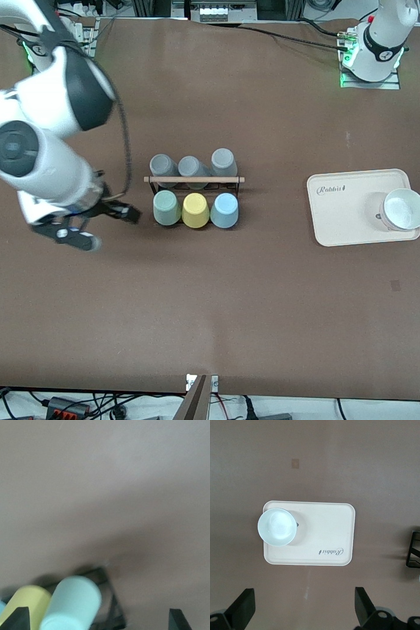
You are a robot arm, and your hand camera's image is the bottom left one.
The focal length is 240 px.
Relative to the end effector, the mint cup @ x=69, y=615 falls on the left.
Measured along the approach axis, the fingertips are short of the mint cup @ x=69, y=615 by 11.6 cm.
